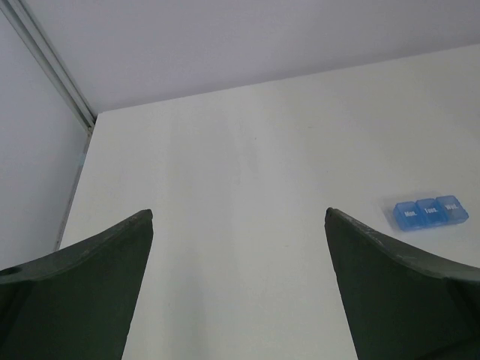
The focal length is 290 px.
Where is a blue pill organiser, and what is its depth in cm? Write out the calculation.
Position in the image: (444, 210)
Edge pixels: (395, 218), (463, 208)
Apparent size = sqrt((463 - 395)^2 + (218 - 208)^2) = 69 px
Real size: about 8.9 cm
Depth = focal length * real size / apparent size = 290 * 8.9 / 69 = 37.4 cm
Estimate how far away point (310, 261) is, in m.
0.398
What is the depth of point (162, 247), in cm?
43.8
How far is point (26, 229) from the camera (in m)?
0.448
